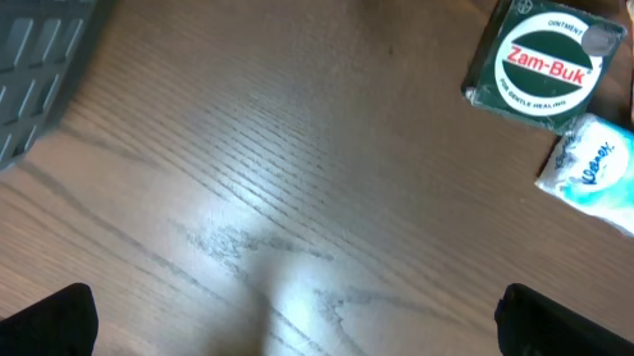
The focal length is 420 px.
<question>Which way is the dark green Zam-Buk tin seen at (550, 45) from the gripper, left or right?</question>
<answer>right</answer>
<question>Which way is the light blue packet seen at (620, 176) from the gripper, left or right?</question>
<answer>right</answer>
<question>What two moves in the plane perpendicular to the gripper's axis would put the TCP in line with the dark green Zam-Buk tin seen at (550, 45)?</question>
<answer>right 14.2 cm and up 3.0 cm</answer>
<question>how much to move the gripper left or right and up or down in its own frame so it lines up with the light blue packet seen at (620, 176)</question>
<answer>right 18.6 cm and down 3.7 cm</answer>
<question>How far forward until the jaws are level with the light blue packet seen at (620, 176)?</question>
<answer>13.5 cm</answer>
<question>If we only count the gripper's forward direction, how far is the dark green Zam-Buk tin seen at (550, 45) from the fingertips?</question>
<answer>16.1 cm</answer>
